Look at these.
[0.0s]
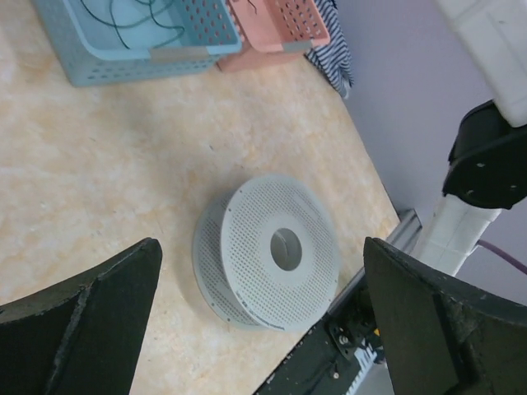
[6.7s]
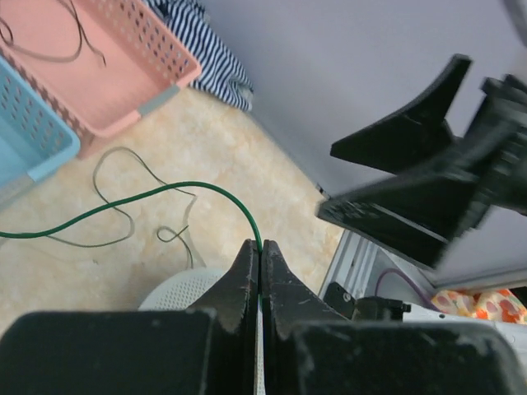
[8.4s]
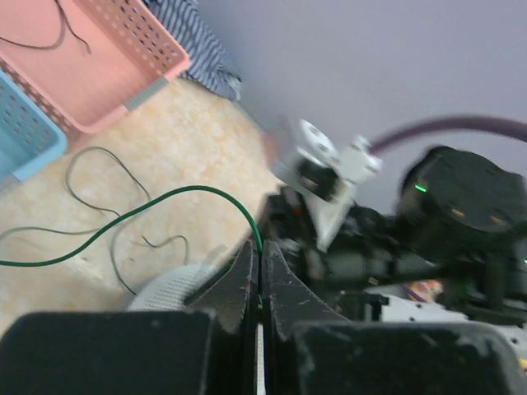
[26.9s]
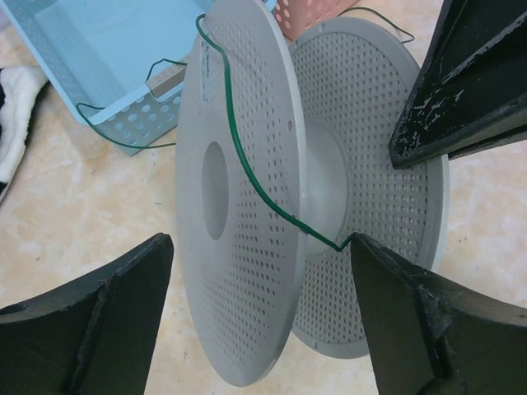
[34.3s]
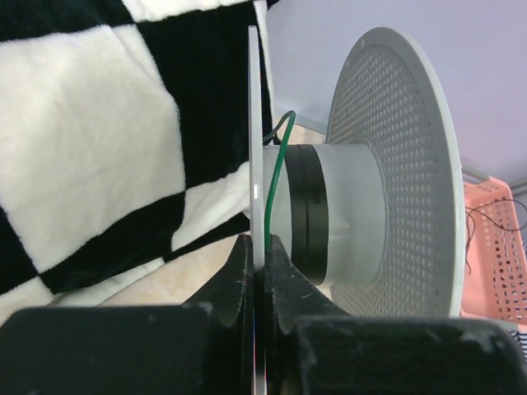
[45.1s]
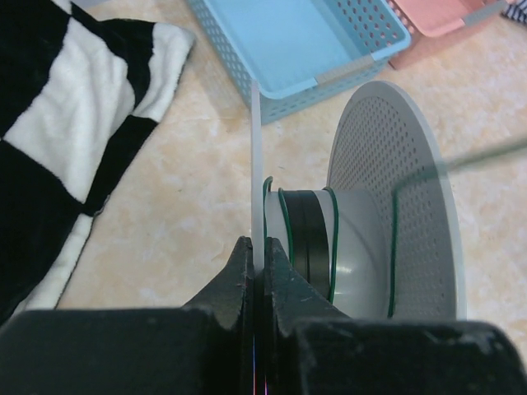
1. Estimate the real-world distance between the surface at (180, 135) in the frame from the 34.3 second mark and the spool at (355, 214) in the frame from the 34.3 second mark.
roughly 20.7 centimetres
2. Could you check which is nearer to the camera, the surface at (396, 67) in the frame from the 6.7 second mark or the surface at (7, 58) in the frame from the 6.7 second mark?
the surface at (7, 58) in the frame from the 6.7 second mark
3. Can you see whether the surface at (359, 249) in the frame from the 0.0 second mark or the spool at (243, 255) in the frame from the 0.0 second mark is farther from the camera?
the surface at (359, 249) in the frame from the 0.0 second mark
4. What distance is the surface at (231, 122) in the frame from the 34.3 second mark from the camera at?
roughly 36.3 centimetres
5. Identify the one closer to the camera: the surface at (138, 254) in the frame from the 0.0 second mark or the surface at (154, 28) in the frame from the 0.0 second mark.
the surface at (138, 254) in the frame from the 0.0 second mark
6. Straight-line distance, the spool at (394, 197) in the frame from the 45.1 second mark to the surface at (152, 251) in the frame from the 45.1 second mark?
roughly 32.0 centimetres
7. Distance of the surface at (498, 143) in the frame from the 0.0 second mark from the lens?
roughly 28.8 centimetres
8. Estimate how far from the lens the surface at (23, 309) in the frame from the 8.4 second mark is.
roughly 36.3 centimetres
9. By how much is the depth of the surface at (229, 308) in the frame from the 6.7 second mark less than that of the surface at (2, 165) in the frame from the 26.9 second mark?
29.2 centimetres
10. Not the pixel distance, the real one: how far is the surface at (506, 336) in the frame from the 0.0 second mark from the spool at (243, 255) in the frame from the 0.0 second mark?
roughly 35.2 centimetres
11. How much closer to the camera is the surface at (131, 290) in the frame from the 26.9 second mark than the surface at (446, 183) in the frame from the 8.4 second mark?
10.5 centimetres
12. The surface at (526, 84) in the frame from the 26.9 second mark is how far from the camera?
roughly 10.2 centimetres
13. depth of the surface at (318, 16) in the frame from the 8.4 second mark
roughly 57.1 centimetres
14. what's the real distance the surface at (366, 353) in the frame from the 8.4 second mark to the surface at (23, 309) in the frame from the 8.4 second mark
roughly 43.3 centimetres
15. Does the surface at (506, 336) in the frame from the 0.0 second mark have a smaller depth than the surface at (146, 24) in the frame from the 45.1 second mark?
yes
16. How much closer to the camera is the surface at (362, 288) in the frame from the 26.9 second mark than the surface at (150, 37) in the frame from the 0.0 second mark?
34.2 centimetres
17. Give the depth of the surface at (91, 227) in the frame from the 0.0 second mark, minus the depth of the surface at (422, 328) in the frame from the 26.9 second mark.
28.7 centimetres
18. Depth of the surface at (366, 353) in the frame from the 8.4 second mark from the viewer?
roughly 3.2 centimetres
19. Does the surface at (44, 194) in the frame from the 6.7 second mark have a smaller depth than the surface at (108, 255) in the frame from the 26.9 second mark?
no
